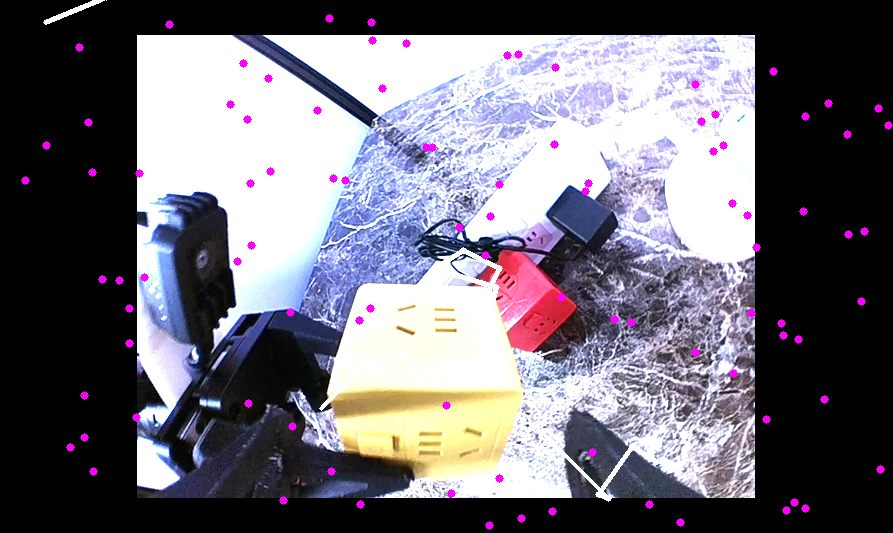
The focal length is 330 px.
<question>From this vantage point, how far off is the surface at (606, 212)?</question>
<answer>Approx. 0.227 metres.</answer>
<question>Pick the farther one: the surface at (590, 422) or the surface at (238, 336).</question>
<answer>The surface at (238, 336).</answer>
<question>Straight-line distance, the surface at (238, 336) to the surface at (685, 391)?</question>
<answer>Approx. 0.288 metres.</answer>
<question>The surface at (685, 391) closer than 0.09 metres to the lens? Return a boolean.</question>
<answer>False</answer>
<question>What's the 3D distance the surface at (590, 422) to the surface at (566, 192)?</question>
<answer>Approx. 0.216 metres.</answer>
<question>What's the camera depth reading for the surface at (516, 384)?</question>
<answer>Approx. 0.092 metres.</answer>
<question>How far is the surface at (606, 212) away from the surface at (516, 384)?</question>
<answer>Approx. 0.188 metres.</answer>
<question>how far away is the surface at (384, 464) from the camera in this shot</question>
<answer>Approx. 0.104 metres.</answer>
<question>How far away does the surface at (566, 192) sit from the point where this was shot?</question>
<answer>Approx. 0.257 metres.</answer>
